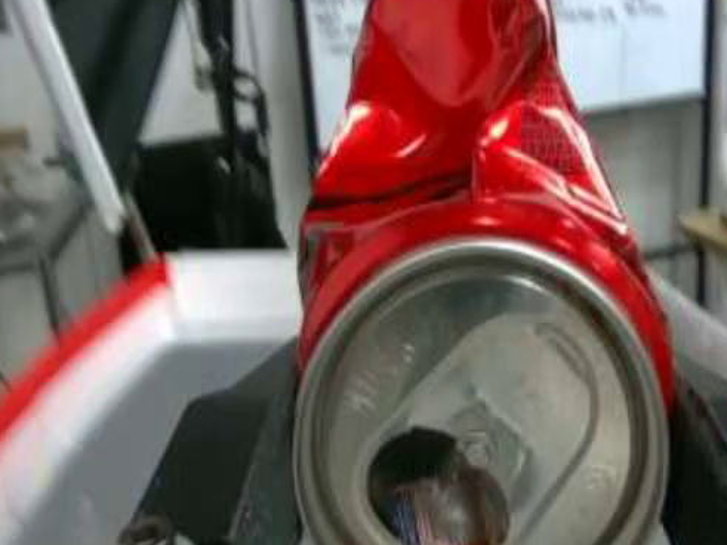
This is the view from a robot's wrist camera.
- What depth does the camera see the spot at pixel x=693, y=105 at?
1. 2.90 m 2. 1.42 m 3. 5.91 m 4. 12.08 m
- 1
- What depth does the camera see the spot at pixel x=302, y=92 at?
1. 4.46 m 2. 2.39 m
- 2
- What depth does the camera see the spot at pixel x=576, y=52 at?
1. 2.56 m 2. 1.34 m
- 1
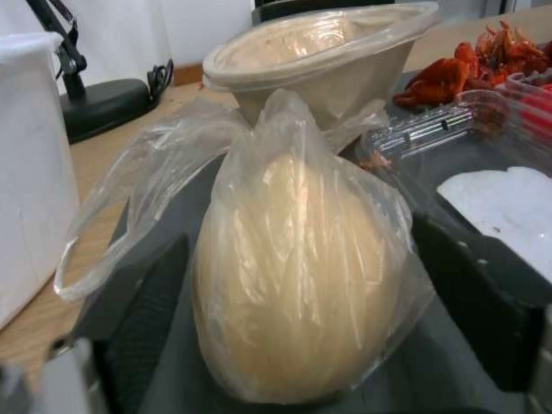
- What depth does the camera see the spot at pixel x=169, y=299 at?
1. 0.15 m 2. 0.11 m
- 2
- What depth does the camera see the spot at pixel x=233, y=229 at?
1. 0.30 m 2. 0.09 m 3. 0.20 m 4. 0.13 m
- 2
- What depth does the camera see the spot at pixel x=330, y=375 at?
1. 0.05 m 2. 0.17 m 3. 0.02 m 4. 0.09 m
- 4
